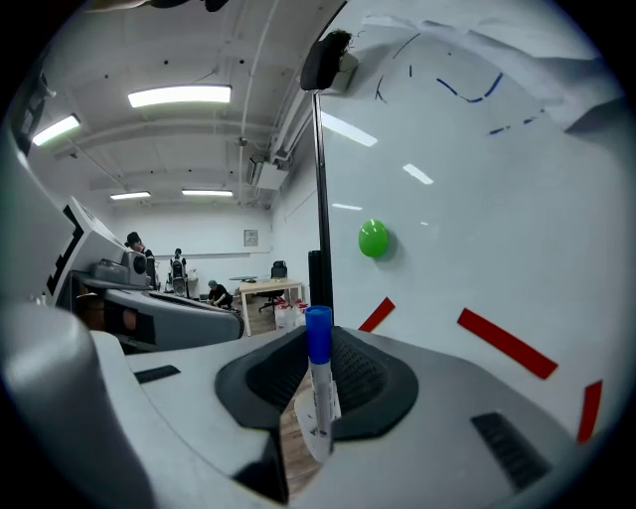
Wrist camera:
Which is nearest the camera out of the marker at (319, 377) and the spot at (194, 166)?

The marker at (319, 377)

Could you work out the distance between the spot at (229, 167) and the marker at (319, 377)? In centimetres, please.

About 406.8 centimetres

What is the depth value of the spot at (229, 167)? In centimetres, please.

About 286.7 centimetres

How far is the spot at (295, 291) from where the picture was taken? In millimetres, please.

About 2714 millimetres

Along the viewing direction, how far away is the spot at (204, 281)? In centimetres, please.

About 373.6 centimetres

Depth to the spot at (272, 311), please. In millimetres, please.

About 3148 millimetres

